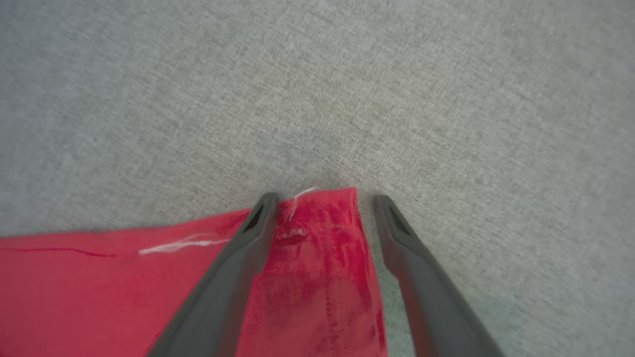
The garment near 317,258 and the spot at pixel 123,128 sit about 4 inches from each other.
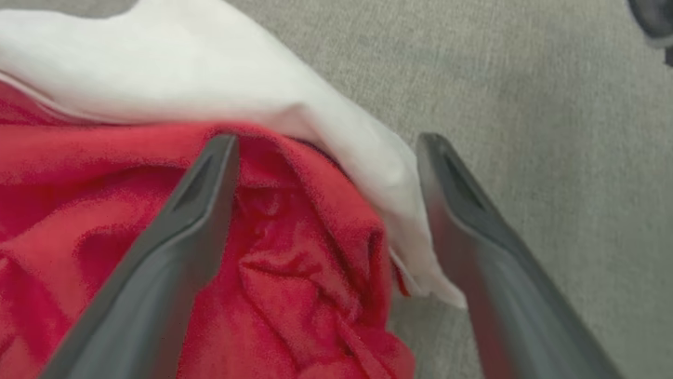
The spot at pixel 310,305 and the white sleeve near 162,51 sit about 3 inches from each other.
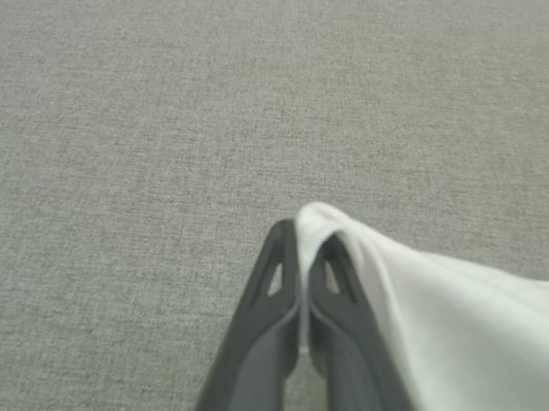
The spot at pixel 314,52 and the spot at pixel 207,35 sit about 2 inches from each other.
